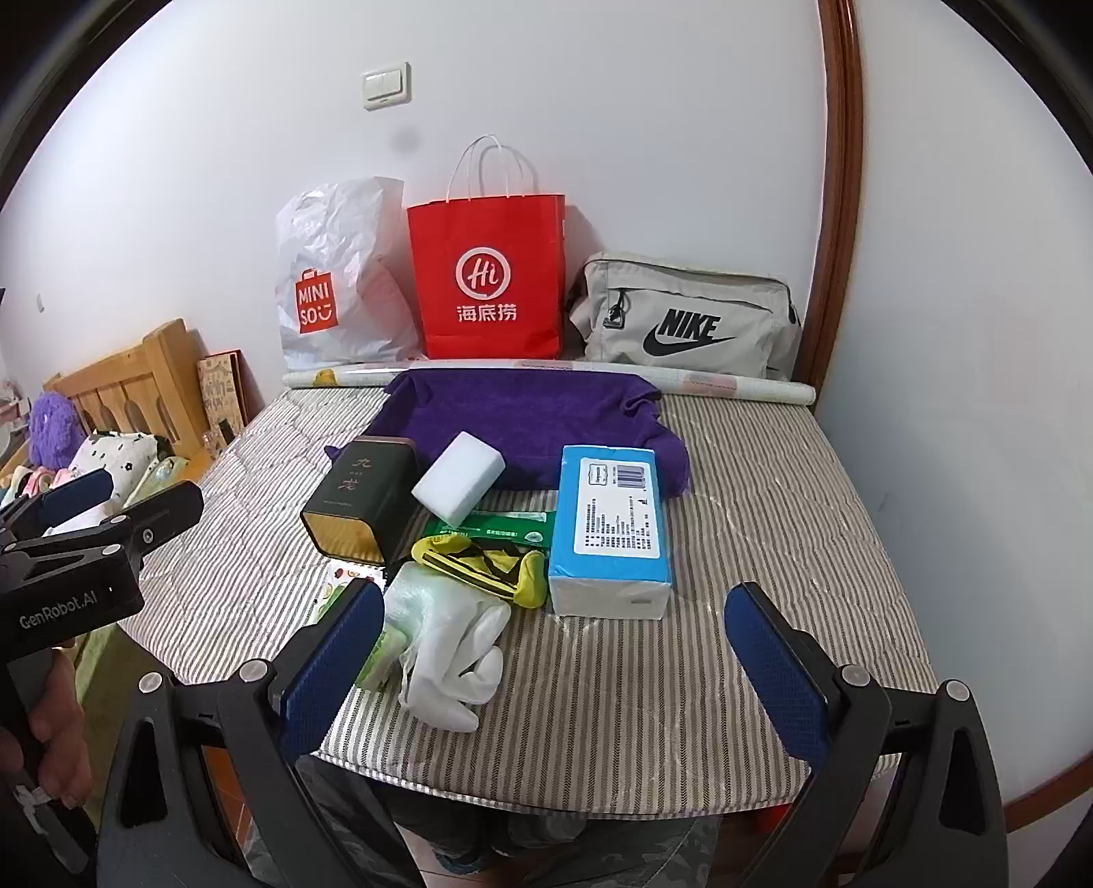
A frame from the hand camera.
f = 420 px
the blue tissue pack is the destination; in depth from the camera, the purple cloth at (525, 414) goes closer
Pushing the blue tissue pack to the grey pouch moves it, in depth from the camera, farther
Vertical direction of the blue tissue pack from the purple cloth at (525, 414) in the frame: down
